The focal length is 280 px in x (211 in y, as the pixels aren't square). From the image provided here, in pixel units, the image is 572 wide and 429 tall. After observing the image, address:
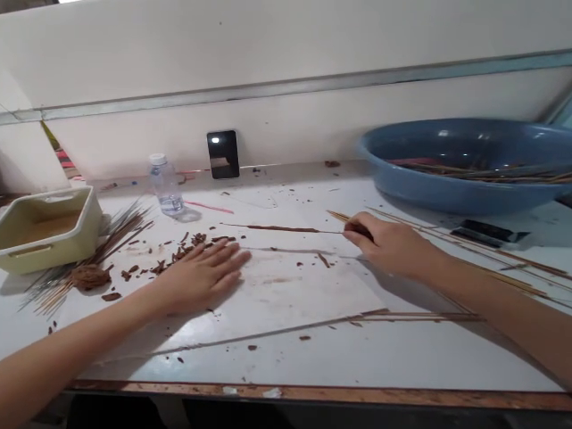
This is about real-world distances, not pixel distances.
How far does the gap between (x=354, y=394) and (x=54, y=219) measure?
0.688 m

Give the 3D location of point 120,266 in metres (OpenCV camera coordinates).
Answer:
(-0.293, 0.126, 0.437)

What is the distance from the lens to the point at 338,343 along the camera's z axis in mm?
374

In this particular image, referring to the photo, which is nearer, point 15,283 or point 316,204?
point 15,283

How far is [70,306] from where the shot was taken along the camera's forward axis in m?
0.356

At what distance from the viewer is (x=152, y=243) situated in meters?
0.501

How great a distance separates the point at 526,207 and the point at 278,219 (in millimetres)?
438

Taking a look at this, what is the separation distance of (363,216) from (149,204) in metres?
0.484

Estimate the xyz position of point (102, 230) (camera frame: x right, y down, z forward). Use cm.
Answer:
(-40.3, 4.7, 53.2)

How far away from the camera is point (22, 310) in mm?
341

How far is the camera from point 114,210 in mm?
621

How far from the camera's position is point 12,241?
0.480 meters

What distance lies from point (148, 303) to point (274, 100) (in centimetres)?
64.5

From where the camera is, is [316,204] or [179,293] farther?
[316,204]

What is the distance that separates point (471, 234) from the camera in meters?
0.595

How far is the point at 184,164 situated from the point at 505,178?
73.8 cm

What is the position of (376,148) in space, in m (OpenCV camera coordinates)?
(0.217, -0.228, 0.834)

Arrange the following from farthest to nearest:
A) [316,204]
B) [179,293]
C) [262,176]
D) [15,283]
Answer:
[262,176], [316,204], [15,283], [179,293]

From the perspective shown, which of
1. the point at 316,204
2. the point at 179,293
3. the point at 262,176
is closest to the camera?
the point at 179,293

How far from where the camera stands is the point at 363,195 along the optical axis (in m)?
0.719

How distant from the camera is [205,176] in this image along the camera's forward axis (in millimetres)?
793

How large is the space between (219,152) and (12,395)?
0.712m
